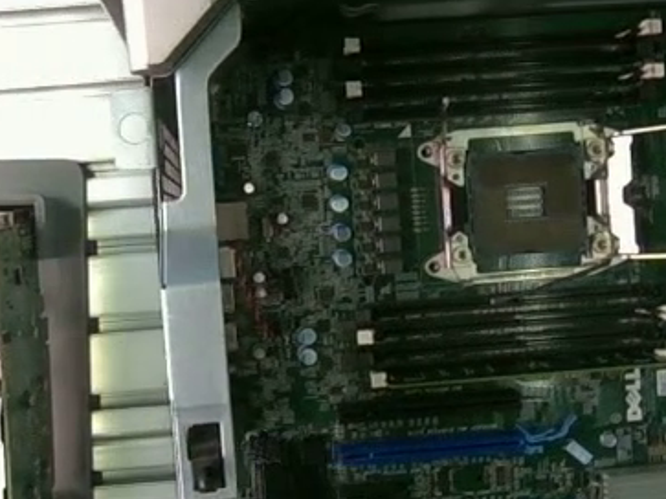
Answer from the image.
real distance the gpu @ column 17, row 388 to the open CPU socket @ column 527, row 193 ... 25.2 centimetres.
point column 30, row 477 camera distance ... 30.1 centimetres.
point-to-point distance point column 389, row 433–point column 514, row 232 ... 11.6 centimetres.
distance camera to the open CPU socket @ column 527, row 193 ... 36.4 centimetres.
